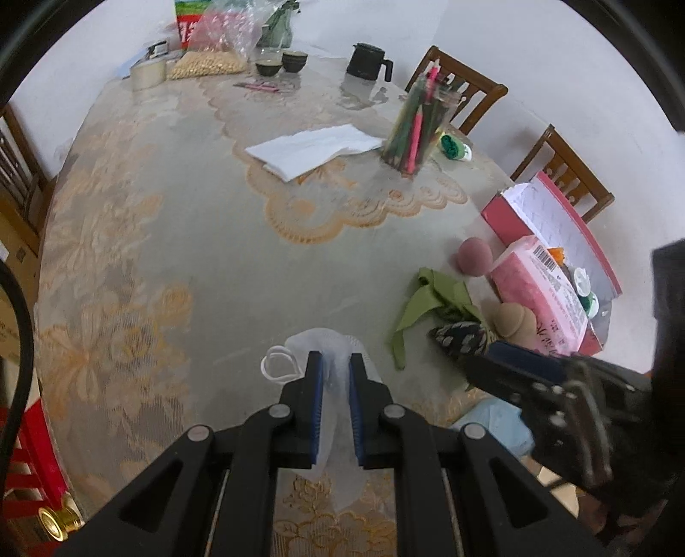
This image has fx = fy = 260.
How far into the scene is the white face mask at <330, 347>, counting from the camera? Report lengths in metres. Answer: The z-distance from the camera to the white face mask at <330, 347> is 0.120 m.
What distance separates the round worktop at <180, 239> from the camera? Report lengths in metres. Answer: Relative to the camera, the round worktop at <180, 239> sits at a depth of 0.194 m.
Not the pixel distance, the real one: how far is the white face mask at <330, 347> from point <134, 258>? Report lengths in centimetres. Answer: Measured point to point, the white face mask at <330, 347> and point <134, 258> are 18.3 cm apart.
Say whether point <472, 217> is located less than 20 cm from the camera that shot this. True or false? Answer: false
